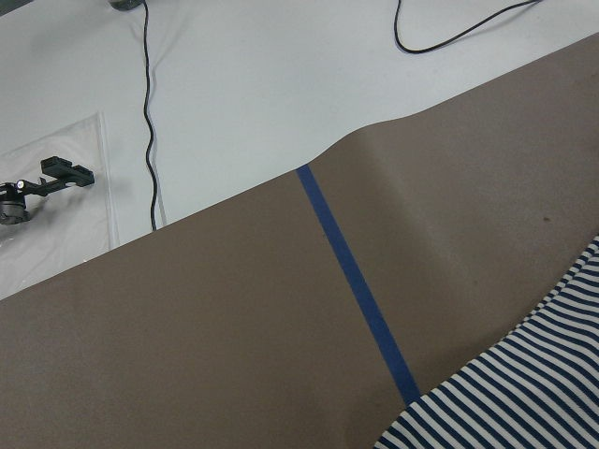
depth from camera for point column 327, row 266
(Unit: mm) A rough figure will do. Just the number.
286
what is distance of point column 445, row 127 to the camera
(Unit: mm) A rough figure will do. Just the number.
316
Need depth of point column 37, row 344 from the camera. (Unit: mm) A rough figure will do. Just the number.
312
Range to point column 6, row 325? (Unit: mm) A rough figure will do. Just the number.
327
